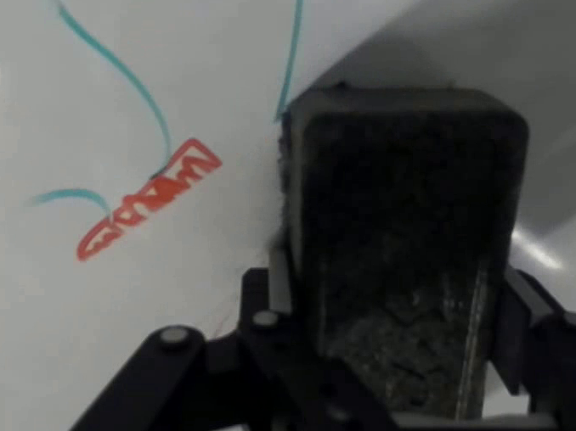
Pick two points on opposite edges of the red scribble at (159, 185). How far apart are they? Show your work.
Physical span ≈ 4.3 cm
Edges: (78, 245), (209, 149)
Apparent span = sqrt((209 - 78)^2 + (245 - 149)^2) = 162 px
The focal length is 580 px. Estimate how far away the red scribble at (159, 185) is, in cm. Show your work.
Depth = focal length * physical span / apparent span = 580 * 4.3 / 162 = 15.4 cm
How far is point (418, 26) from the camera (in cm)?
14.2
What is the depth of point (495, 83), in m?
0.15
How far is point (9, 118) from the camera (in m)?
0.14
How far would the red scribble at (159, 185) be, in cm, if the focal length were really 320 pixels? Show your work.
Depth = focal length * physical span / apparent span = 320 * 4.3 / 162 = 8.5 cm
